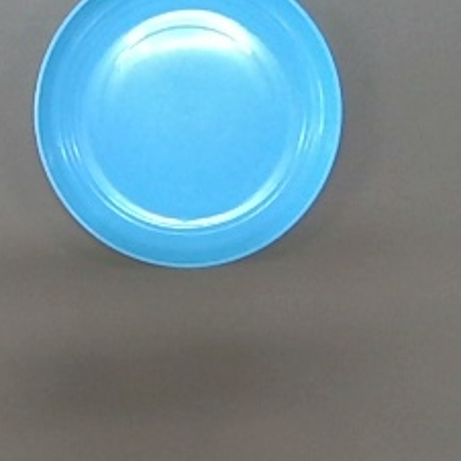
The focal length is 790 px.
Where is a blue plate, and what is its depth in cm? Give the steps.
Pixel: (186, 113)
Edges: (33, 113), (343, 113)
Size in pixels = 343 - 33 = 310 px
True size ≈ 20.0 cm
Depth = focal length × true size / size in pixels = 790 × 20.0 / 310 = 51.0 cm
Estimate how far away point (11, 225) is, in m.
0.549
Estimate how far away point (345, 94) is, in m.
0.527
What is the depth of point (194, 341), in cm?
56.6
